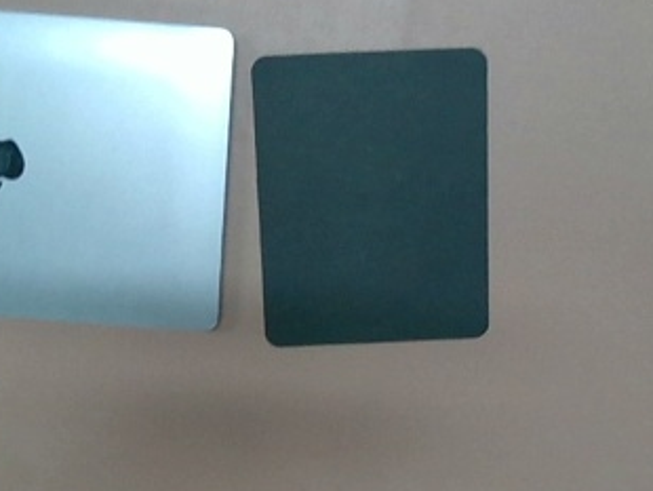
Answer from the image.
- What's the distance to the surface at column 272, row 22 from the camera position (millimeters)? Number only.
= 561
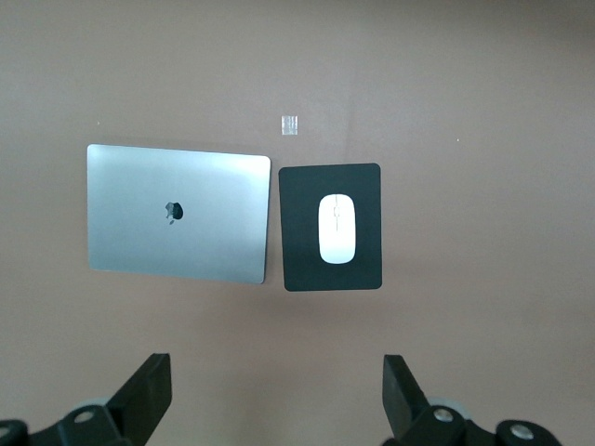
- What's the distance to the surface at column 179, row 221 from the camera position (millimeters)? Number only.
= 593
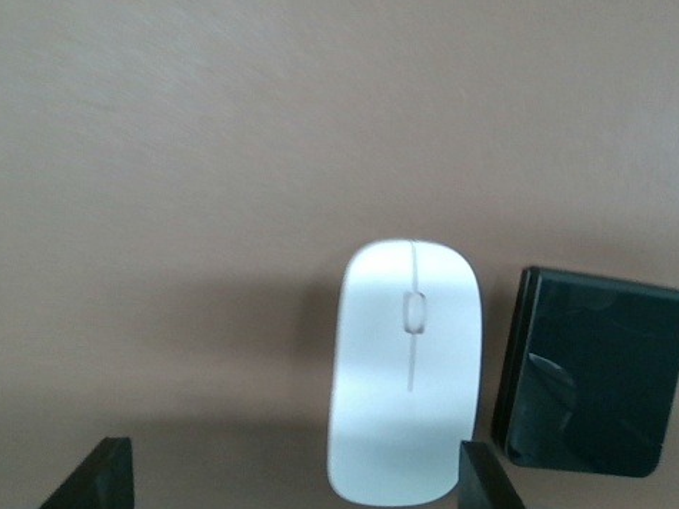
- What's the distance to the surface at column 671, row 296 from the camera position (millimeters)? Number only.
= 231
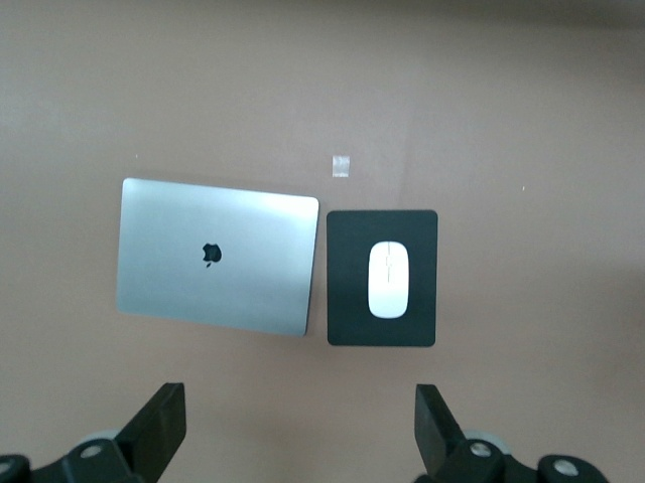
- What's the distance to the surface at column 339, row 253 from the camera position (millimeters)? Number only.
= 588
